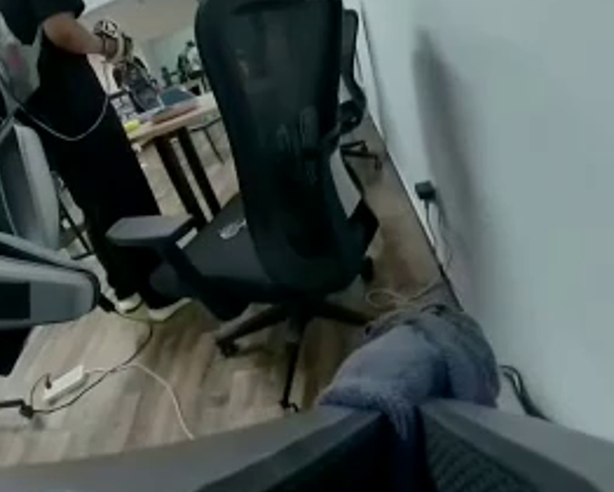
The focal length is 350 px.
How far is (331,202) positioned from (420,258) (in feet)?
2.39

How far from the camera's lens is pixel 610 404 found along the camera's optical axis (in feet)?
0.92

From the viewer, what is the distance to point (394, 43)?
1082 mm

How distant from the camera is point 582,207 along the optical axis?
277mm

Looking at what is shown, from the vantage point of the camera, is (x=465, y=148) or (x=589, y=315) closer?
(x=589, y=315)

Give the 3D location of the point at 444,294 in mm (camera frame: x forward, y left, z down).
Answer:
(1201, -485, 179)

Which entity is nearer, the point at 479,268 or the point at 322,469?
the point at 322,469

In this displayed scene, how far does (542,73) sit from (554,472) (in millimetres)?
371

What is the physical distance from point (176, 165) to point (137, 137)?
27.7 centimetres

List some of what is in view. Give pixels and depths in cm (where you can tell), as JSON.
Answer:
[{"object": "person", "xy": [59, 76]}, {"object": "cloth", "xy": [404, 373], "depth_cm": 10.7}]

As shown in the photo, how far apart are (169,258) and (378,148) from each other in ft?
6.54

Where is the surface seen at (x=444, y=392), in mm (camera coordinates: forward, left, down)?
(106, -43, 49)

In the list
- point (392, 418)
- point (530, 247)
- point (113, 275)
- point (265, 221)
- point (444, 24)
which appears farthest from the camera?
point (113, 275)

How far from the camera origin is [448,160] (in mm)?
786

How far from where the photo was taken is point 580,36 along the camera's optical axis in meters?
0.20

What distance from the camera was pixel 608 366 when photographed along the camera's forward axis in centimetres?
27.6

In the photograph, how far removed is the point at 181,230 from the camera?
0.73 metres

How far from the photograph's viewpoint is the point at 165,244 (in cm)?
72.8
